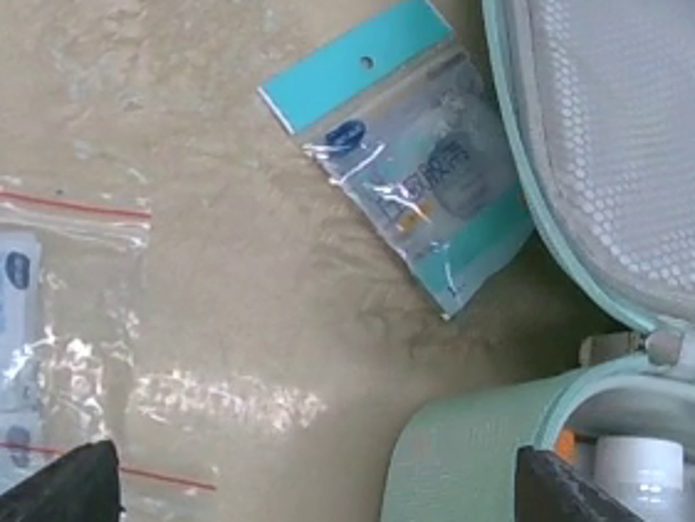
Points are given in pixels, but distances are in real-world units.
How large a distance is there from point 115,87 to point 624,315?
16.6 cm

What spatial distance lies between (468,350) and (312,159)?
85 millimetres

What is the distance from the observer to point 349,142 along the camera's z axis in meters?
0.328

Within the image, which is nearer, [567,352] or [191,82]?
[191,82]

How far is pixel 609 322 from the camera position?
1.196 feet

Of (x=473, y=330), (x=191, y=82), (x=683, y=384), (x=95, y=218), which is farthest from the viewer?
(x=473, y=330)

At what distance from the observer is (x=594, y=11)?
335 millimetres

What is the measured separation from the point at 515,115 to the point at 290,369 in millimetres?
105

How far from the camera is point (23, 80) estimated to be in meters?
0.288

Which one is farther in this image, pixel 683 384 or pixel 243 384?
pixel 243 384

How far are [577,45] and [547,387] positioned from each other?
124 mm

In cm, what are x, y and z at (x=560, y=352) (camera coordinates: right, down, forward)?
(7.8, 3.4, 35.2)

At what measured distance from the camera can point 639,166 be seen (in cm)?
30.3

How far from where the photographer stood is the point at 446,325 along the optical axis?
1.095ft

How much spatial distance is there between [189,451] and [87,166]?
0.090 metres

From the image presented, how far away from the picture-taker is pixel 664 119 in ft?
1.062

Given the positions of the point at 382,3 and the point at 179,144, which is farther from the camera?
the point at 382,3

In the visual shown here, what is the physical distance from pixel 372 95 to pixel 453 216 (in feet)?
0.165

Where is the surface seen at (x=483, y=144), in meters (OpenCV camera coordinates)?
(0.049, -0.041, 0.347)

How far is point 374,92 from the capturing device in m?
0.336

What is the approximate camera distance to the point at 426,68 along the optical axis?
1.139 feet

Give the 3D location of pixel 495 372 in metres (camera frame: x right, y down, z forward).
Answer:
(0.052, 0.039, 0.339)

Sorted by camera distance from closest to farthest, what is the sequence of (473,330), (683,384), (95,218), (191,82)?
(683,384) → (95,218) → (191,82) → (473,330)
